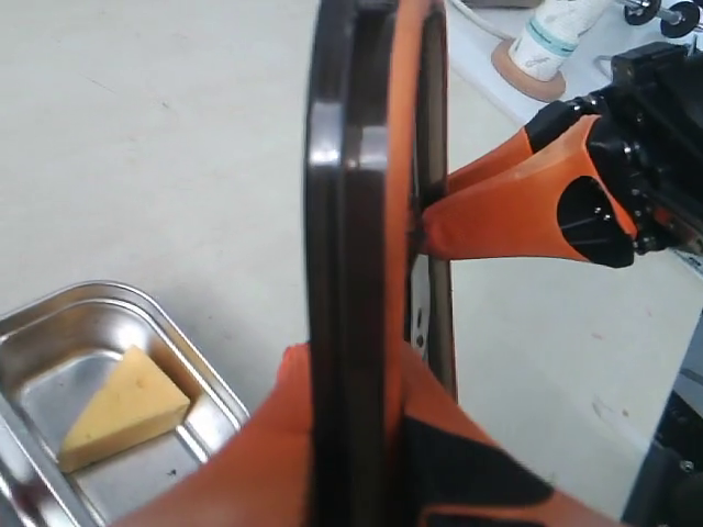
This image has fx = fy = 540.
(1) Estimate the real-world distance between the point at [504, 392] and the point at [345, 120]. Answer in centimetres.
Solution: 43.5
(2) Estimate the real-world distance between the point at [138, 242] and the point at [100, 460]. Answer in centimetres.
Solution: 16.0
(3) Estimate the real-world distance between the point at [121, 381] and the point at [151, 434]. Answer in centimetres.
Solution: 3.5
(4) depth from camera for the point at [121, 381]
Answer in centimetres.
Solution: 30.3
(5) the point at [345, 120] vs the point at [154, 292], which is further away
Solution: point at [154, 292]
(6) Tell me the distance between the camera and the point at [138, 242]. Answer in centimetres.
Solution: 40.4
